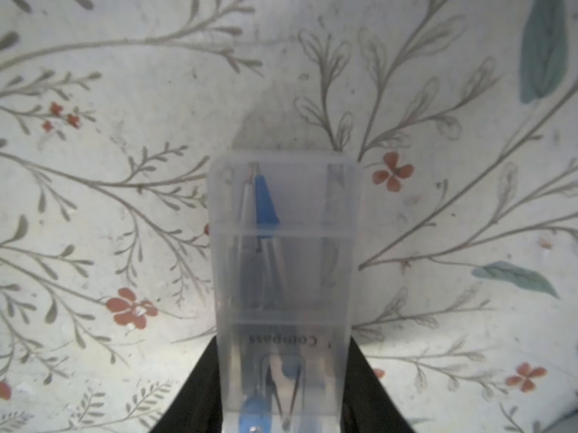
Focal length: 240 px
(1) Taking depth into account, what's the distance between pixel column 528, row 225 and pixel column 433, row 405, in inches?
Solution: Approx. 3.2 in.
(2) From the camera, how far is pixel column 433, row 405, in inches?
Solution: Approx. 4.3 in.
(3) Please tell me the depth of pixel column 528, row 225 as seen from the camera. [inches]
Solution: Approx. 3.4 in.
